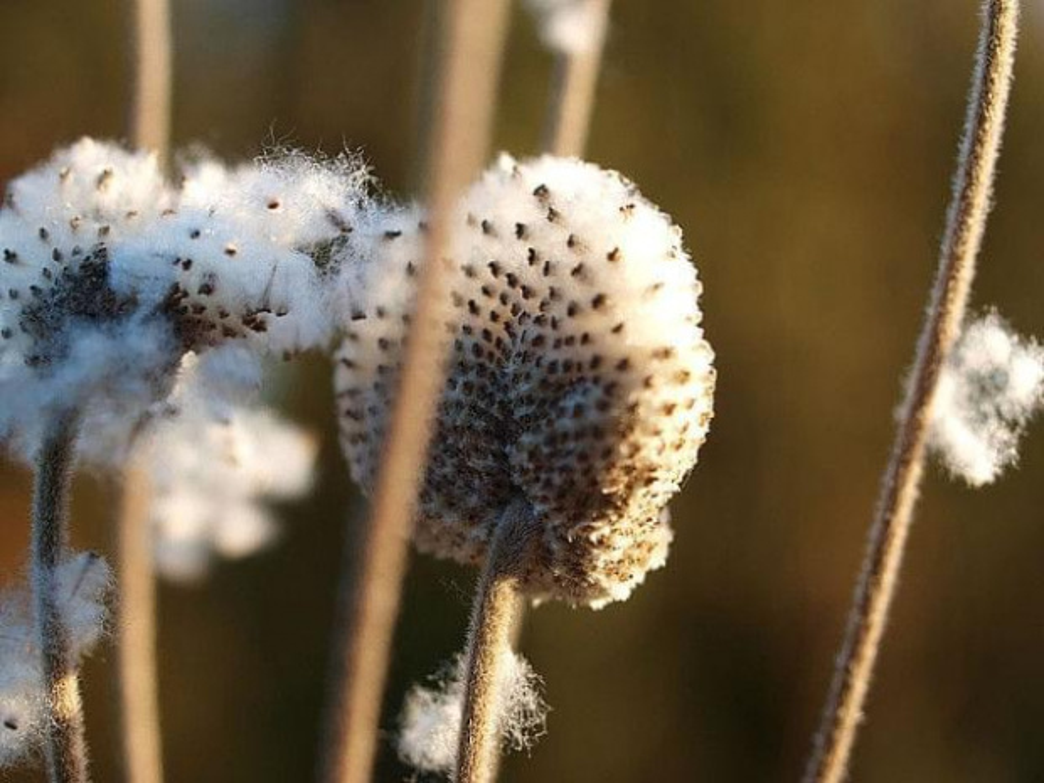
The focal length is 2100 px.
How far are pixel [37, 450] and pixel [463, 514] from each other (meters)? Return JSON.
Answer: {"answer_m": 0.02}
what is distance of the seed pod seen at [539, 372] to the camera
In meters, please. Return JSON.
Answer: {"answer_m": 0.10}
Any idea how far pixel [106, 308] is from pixel [558, 495] (meters)? Return JSON.
Answer: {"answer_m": 0.02}
Estimate the distance between the camera and pixel [106, 308]. In meters, please. Return JSON.
Answer: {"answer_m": 0.10}
How far does the camera sit from pixel [558, 495] (meters)? Return JSON.
Answer: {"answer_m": 0.10}
